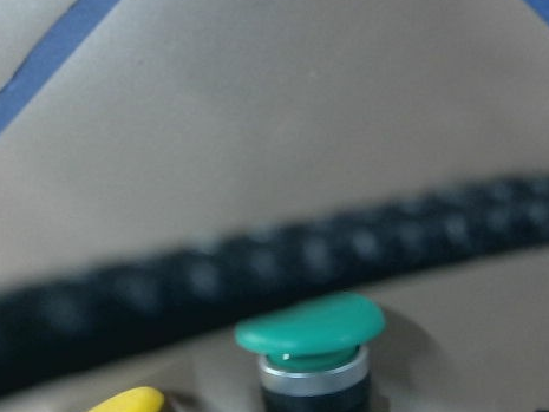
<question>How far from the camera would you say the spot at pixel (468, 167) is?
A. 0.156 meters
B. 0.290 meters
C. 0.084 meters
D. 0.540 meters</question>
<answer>A</answer>
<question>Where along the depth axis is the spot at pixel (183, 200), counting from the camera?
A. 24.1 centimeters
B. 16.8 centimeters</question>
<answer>B</answer>
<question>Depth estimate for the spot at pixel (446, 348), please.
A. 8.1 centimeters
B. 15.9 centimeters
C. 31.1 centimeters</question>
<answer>B</answer>
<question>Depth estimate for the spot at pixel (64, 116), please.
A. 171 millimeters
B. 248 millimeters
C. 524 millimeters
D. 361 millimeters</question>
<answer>A</answer>
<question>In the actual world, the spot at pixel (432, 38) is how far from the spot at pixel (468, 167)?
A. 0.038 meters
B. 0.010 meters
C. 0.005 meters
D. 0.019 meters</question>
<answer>A</answer>
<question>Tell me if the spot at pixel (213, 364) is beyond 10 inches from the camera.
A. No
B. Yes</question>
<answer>A</answer>
